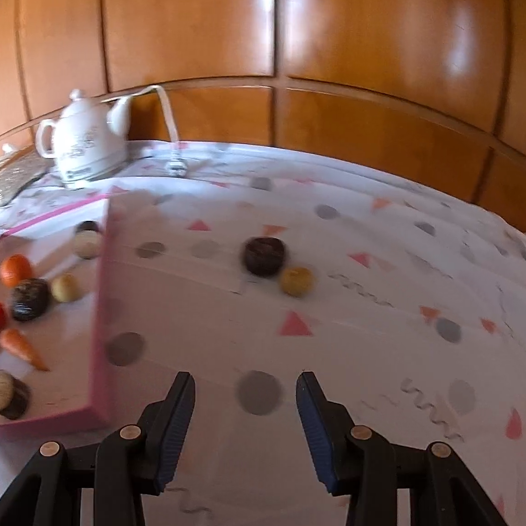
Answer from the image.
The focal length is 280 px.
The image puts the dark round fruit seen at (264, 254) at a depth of 0.24 meters.
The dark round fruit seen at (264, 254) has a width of 0.04 meters.
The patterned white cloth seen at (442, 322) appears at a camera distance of 0.21 meters.
